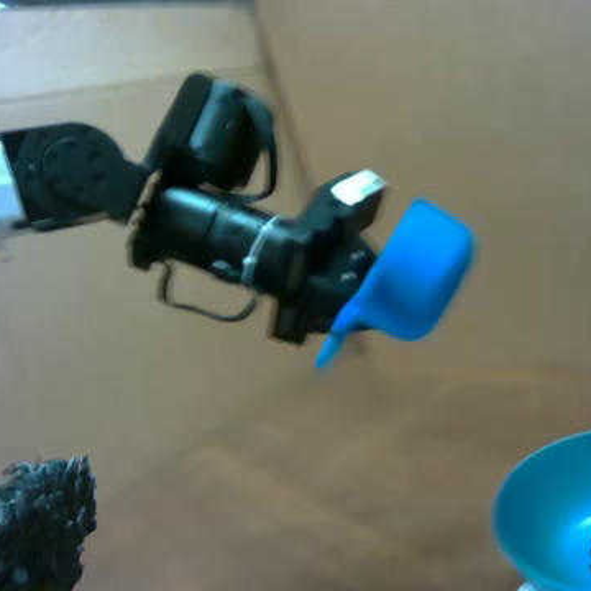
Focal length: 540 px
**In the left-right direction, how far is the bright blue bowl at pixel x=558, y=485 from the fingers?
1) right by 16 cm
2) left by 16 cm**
1)

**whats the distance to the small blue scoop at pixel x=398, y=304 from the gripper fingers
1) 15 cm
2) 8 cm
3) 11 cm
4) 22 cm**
4)

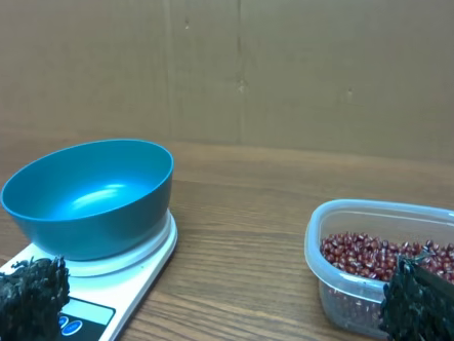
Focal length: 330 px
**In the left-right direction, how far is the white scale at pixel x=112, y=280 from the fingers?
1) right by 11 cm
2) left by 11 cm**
2)

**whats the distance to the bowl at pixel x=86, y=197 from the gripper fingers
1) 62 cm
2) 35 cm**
2)

